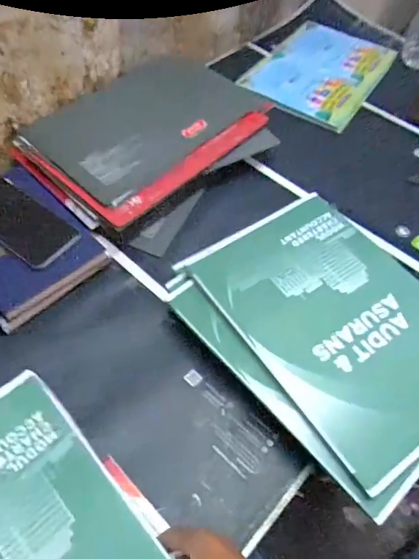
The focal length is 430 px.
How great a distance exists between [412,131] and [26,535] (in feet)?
2.69

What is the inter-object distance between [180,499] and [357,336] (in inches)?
10.08

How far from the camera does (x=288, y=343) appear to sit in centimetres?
47.2

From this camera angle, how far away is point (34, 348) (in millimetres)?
521

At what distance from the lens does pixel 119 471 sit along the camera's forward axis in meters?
0.44

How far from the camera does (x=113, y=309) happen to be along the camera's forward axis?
0.56 metres

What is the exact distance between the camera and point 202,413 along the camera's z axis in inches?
19.41

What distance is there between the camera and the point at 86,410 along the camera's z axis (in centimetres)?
48.1

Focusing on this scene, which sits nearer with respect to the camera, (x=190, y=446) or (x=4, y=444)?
(x=4, y=444)

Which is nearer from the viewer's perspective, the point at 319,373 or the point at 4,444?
the point at 4,444

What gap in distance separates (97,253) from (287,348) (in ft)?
0.90

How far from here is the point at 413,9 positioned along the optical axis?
2.951 feet

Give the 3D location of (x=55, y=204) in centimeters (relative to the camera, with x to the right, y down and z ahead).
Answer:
(-21.2, -10.3, 59.2)

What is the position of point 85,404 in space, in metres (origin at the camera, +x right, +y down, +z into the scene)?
(-0.140, 0.140, 0.484)

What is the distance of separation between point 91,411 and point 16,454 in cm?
11.5

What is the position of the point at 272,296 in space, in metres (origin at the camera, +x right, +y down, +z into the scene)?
(0.074, 0.019, 0.503)

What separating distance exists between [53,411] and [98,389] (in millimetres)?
106

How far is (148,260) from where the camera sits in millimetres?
593

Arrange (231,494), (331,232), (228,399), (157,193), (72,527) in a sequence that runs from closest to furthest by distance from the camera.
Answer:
(72,527) → (231,494) → (228,399) → (331,232) → (157,193)

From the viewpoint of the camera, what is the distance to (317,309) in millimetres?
495

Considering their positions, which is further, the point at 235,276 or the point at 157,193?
the point at 157,193

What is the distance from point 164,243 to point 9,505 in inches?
14.33

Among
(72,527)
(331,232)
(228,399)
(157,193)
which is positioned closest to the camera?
(72,527)
